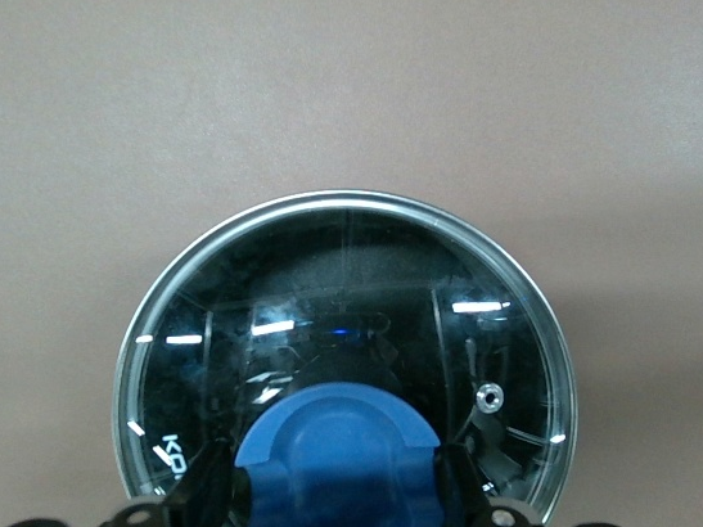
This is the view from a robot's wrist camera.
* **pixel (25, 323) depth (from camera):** 271 millimeters
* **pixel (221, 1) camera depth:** 253 millimeters
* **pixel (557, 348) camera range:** 181 millimeters
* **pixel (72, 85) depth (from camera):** 258 millimeters
